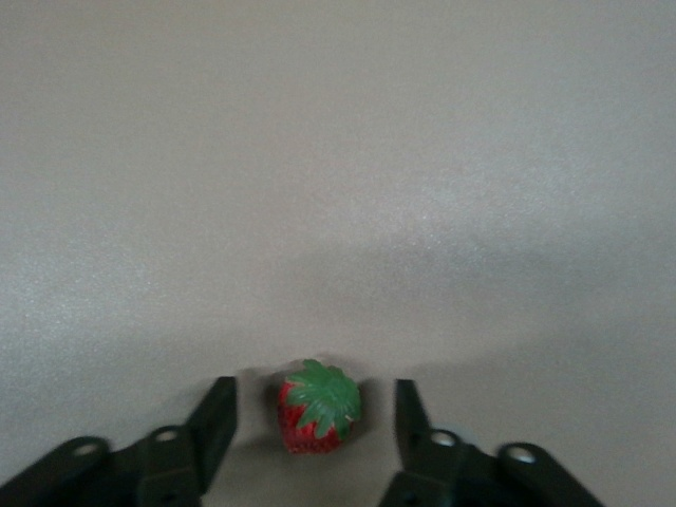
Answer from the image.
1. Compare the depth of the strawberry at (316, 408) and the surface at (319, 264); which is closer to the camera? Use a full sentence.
Between the strawberry at (316, 408) and the surface at (319, 264), the one closer to the camera is the strawberry at (316, 408).
